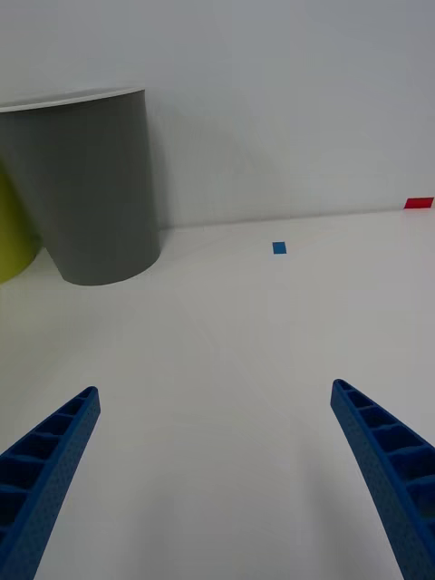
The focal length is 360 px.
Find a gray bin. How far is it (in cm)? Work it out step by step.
Position in the image: (88, 178)
Endpoints: (20, 196), (151, 183)
Size in pixels = √((151 − 20)² + (196 − 183)²) = 132 px
Real size ≈ 17.9 cm
Distance from the camera = focal length × real size / size in pixels = 360 × 17.9 / 132 = 48.8 cm
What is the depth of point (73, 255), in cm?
51.6
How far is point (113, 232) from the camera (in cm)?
49.7
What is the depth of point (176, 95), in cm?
53.8
